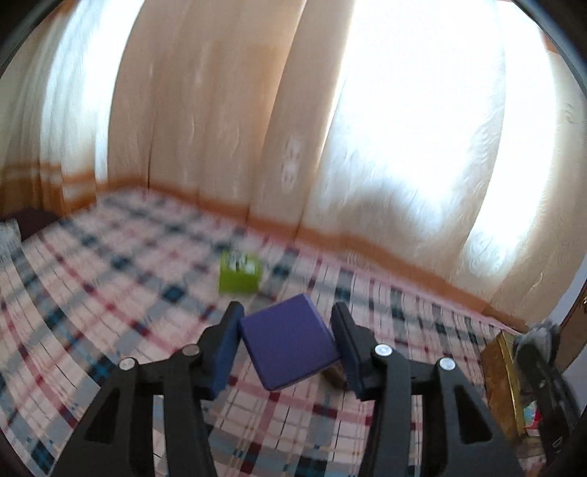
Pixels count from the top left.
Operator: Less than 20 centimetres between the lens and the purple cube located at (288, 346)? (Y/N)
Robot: Y
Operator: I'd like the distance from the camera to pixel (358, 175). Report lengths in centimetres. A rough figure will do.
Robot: It's roughly 29 centimetres from the lens.
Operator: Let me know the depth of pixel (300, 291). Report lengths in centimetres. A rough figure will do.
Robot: About 26 centimetres from the camera.
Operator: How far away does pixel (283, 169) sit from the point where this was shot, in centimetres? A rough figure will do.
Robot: Roughly 30 centimetres from the viewpoint.
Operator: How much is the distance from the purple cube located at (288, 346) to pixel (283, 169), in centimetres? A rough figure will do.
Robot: They're about 26 centimetres apart.
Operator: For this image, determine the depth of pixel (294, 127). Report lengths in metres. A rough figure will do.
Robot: Around 0.27 metres.
